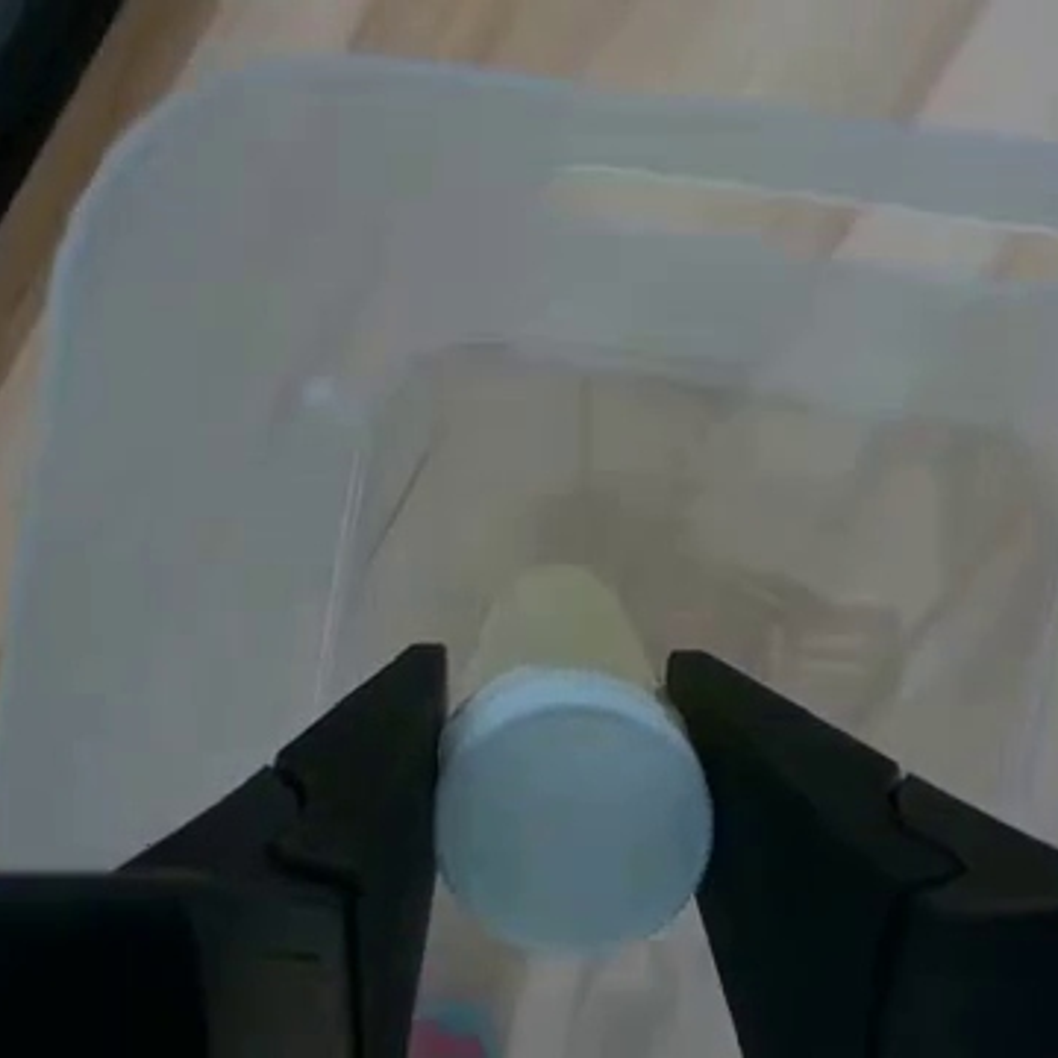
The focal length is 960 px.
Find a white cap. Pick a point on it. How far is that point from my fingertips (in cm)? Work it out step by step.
Where the fingertips would meet: at (575, 704), depth ≈ 11.0 cm
White cap: at (551, 809), depth ≈ 8.5 cm
Forward = object depth - fingertip depth = 8.5 - 11.0 = -2.5 cm
Right of the fingertips ≈ -0.4 cm
Down from the fingertips ≈ 0.5 cm
Distance = √(forward² + right² + down²) = √((-2.5)² + (-0.4)² + 0.5²) = 2.6 cm
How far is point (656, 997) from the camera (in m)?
0.160
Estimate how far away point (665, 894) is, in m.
0.086
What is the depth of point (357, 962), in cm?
6.4
